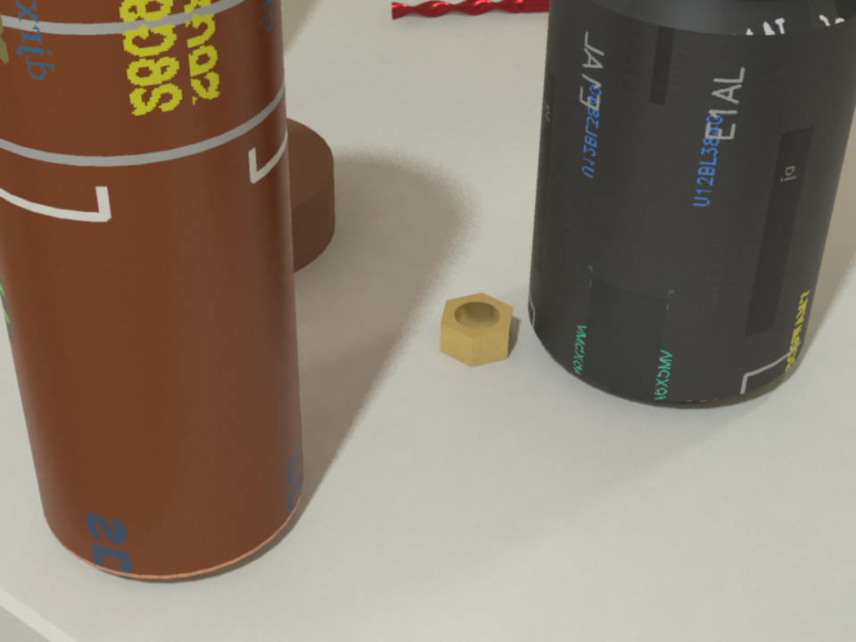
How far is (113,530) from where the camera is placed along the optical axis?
26.8cm

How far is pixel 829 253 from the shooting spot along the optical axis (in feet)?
1.233

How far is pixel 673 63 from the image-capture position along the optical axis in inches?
10.65

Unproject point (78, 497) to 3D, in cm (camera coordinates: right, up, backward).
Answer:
(-6.5, -3.3, -26.7)

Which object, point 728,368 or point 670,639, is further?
point 728,368

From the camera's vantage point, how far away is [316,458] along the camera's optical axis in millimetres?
309

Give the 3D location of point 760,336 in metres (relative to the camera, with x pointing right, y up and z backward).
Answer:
(0.072, -0.003, -0.311)

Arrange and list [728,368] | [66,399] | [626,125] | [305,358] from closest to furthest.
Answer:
[66,399] → [626,125] → [728,368] → [305,358]

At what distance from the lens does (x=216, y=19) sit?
21.4 centimetres

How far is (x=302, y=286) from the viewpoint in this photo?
0.360 metres

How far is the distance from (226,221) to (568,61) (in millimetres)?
89

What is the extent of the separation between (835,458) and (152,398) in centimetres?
15.1

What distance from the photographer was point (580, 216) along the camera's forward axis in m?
0.302

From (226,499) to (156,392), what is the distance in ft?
0.101

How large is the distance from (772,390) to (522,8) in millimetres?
205

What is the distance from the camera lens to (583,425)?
0.319m

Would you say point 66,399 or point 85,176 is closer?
point 85,176

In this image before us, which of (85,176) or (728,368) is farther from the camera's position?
(728,368)

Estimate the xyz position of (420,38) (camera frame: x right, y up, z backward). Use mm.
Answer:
(-2, 93, -474)

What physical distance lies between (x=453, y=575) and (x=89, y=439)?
76 mm

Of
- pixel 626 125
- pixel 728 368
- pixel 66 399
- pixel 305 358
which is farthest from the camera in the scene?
pixel 305 358

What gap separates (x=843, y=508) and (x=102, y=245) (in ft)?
0.536

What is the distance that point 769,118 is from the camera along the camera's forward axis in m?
0.276
